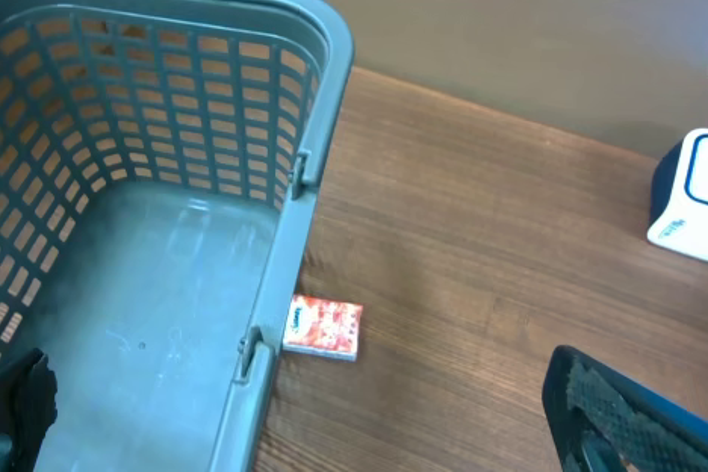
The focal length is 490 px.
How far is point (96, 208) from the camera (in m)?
0.55
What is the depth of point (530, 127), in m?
0.67
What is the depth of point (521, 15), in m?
0.59
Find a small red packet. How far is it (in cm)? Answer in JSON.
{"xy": [321, 335], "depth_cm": 47.2}
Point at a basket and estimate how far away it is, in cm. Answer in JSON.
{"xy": [73, 147], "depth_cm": 49.6}
